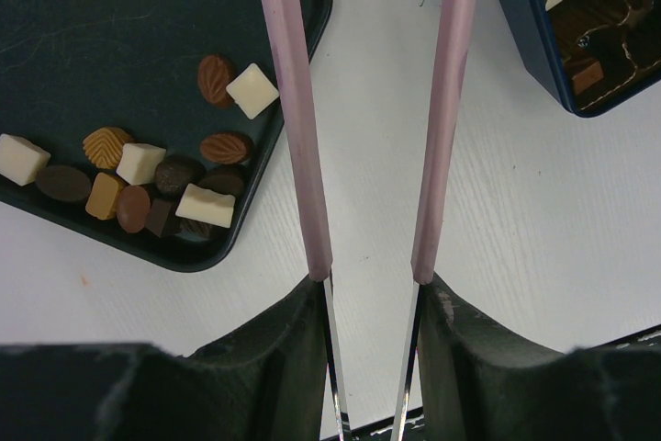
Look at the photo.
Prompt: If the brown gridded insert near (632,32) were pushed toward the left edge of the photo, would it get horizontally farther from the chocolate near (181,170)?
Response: No

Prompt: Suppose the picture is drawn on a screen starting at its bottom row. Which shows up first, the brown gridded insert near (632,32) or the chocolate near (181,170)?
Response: The chocolate

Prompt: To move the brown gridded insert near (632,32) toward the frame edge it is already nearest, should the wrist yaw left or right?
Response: Left

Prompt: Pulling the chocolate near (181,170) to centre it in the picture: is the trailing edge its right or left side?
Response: Left

